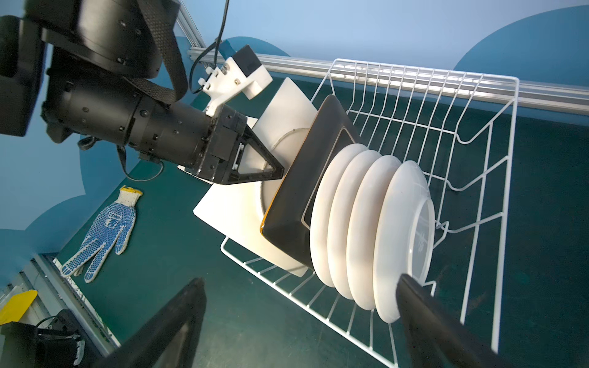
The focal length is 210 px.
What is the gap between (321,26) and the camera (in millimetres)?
509

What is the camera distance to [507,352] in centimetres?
27.3

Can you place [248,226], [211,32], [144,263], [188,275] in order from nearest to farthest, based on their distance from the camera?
[248,226]
[188,275]
[144,263]
[211,32]

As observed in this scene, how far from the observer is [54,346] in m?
0.349

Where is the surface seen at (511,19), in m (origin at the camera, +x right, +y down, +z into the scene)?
(0.367, -0.237, 0.348)

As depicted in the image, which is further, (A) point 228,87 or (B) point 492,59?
(B) point 492,59

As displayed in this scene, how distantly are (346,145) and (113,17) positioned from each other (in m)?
0.255

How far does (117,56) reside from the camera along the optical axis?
0.464 feet

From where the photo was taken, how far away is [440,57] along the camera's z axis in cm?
44.0

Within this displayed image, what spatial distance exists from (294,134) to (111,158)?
25.76 inches

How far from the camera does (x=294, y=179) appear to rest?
0.776 feet

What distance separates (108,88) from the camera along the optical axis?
15.5 cm

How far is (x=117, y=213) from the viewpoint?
540mm

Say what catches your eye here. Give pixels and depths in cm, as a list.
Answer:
- round plates [367,223]: 22.3 cm
- cream square plate [229,216]: 23.9 cm

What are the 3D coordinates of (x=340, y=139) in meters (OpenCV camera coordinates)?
(0.061, -0.037, 0.282)

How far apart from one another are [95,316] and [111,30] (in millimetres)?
555

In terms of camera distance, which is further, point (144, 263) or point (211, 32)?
point (211, 32)

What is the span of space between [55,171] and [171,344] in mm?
737
